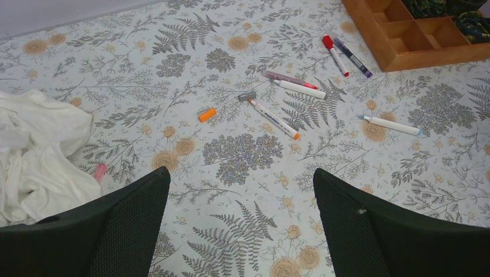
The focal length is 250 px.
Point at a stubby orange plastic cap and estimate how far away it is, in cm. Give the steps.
Location: (210, 113)
Opposite edges: (199, 120), (216, 109)
Size in pixels = √((216 - 199)² + (120 - 109)²) = 20 px
Actual size ≈ 3.3 cm
Distance from the camera = focal length × actual size / size in pixels = 250 × 3.3 / 20 = 41.2 cm
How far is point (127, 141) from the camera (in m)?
0.399
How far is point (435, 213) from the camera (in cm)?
38.7
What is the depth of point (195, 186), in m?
0.375
